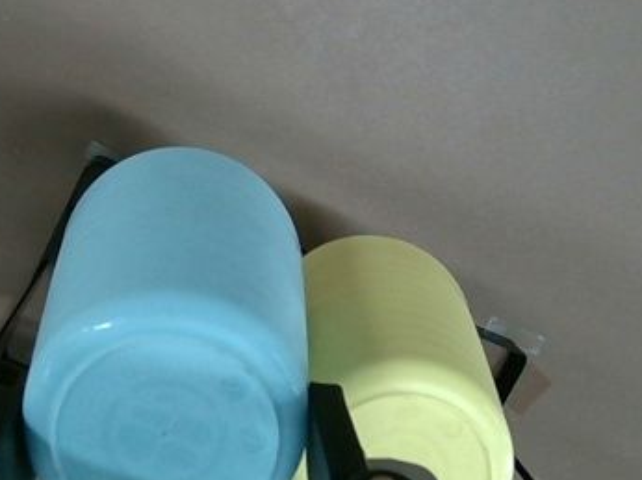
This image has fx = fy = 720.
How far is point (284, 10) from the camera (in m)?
0.319
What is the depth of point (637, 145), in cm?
33.8
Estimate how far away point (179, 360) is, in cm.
14.5
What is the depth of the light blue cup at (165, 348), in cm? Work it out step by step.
Real size ≈ 5.6 cm
Opposite edges: (38, 343), (305, 354)
Apparent size = √((305 - 38)² + (354 - 343)²) = 267 px
Depth = focal length × real size / apparent size = 720 × 5.6 / 267 = 15.1 cm
